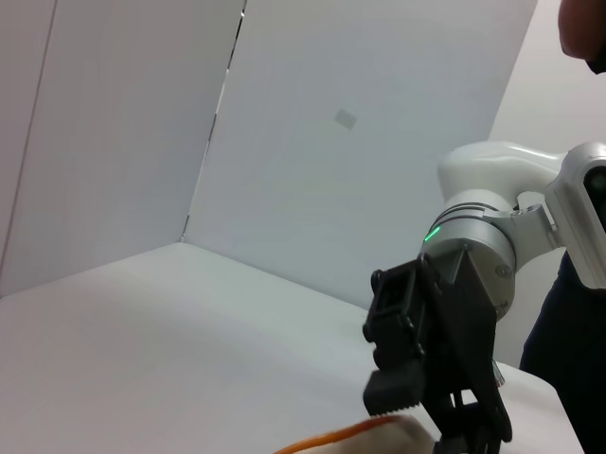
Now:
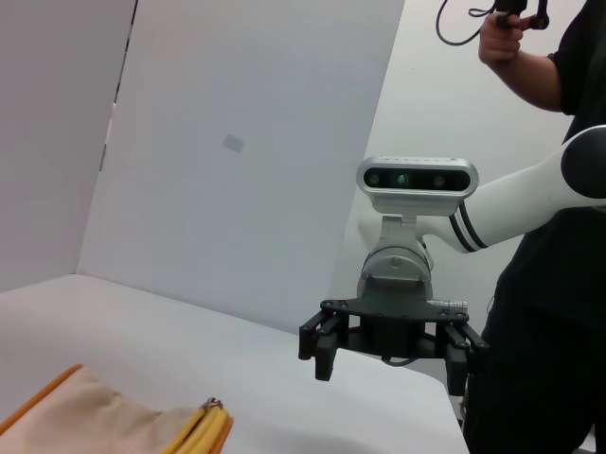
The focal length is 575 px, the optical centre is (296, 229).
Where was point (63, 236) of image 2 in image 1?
[172, 206]
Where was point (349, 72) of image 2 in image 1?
[478, 46]
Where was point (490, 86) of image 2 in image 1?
out of view
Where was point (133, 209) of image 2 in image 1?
[239, 181]
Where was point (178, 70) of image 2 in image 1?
[293, 39]
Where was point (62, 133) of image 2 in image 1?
[179, 104]
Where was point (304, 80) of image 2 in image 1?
[427, 53]
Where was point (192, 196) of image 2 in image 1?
[299, 171]
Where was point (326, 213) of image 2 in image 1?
[439, 197]
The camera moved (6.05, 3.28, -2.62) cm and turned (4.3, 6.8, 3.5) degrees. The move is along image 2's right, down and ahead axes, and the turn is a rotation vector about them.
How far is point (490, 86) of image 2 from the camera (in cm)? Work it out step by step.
In image 1: out of view, so can't triangulate
Depth by eye ≈ 173.8 cm
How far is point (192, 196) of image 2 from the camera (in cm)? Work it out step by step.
In image 1: (299, 171)
Lens distortion: small
With the camera's turn undone = (299, 171) rotated by (-4.3, -6.8, -3.5) degrees = (228, 216)
Shift in x = 228 - 192 = 36 px
Pixels from centre = 228 - 296 = -68 px
Depth = (focal length × move right - pixels from centre × move ahead) / shift = (575 × 6.05 - (-68) × (-2.62)) / 36 = (3478.75 - 178.16) / 36 = 3300.59 / 36 = 91.7 cm
